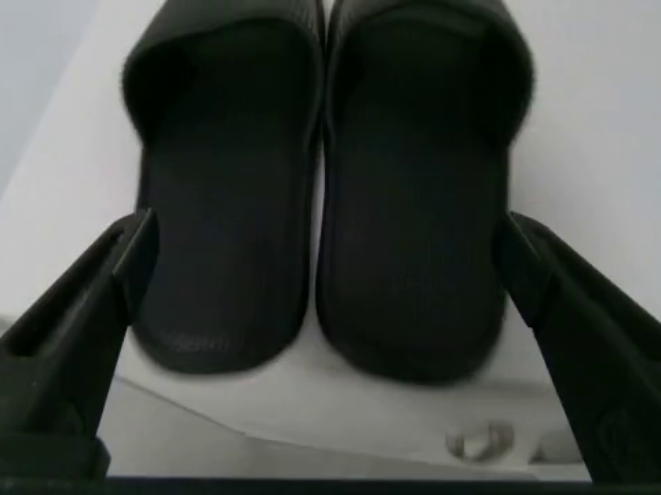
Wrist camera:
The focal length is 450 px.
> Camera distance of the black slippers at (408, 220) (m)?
0.212 m, roughly.
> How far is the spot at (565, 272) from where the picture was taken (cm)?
The depth is 10.6 cm.
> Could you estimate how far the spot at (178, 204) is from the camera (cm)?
Close to 21.6 cm.
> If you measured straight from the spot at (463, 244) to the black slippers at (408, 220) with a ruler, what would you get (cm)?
Around 2.6 cm, point to point.
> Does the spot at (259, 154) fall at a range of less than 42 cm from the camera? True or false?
True
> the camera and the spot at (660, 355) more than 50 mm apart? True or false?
True
